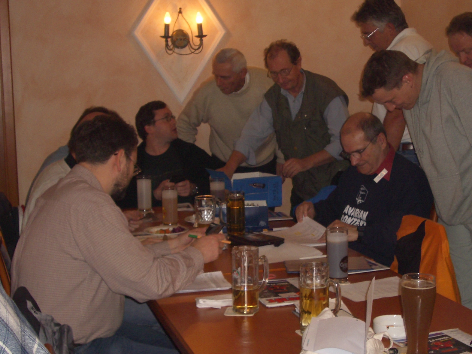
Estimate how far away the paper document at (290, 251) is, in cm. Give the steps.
Edge pixels: (258, 255), (313, 247)
Physical span: about 22.9 cm
Span in pixels = sqrt((313 - 258)^2 + (255 - 247)^2) = 56 px
Focal length: about 850 px
Depth = focal length * physical span / span in pixels = 850 * 22.9 / 56 = 347.6 cm
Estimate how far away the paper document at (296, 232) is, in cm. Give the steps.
Edge pixels: (270, 232), (324, 241)
Physical span: about 24.9 cm
Span in pixels = sqrt((324 - 270)^2 + (241 - 232)^2) = 55 px
Depth = focal length * physical span / span in pixels = 850 * 24.9 / 55 = 384.8 cm
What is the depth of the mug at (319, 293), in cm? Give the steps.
Edge pixels: (303, 263), (303, 332)
Physical span: about 19.8 cm
Span in pixels = 332 - 263 = 69 px
Depth = focal length * physical span / span in pixels = 850 * 19.8 / 69 = 243.9 cm
